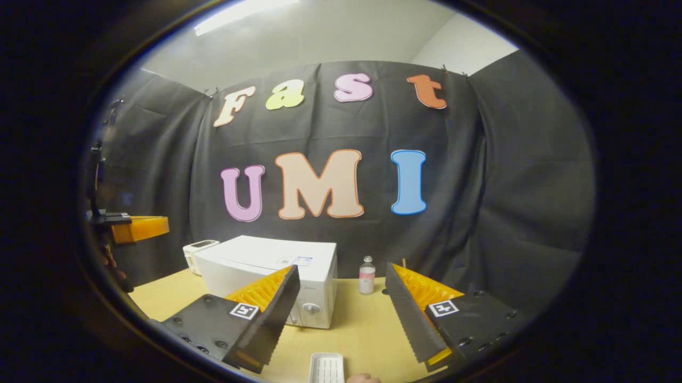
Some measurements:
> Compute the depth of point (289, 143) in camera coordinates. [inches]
28.0 in.
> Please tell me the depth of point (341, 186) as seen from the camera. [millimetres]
699 mm.
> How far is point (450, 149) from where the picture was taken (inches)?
25.5 in.
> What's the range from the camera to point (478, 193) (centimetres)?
61.8 cm.
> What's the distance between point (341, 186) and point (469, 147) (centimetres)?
64.6 cm.
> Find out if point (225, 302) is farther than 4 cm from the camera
Yes.
